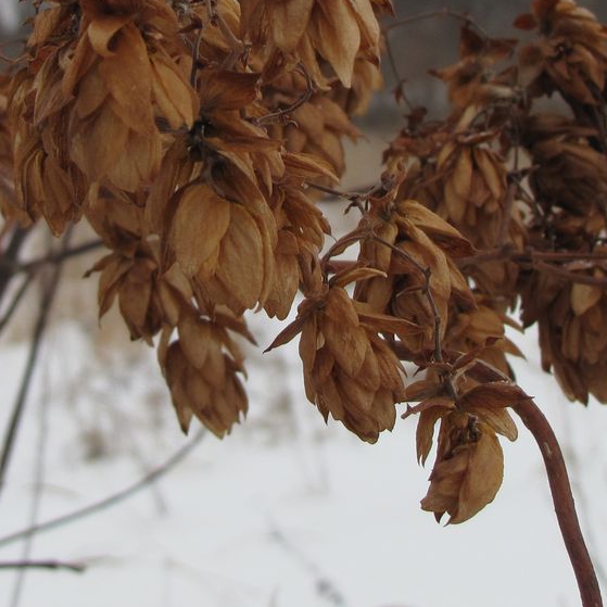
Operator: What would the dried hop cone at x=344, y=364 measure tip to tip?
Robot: 2.7 cm
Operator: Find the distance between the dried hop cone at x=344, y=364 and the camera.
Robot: 23.7 cm
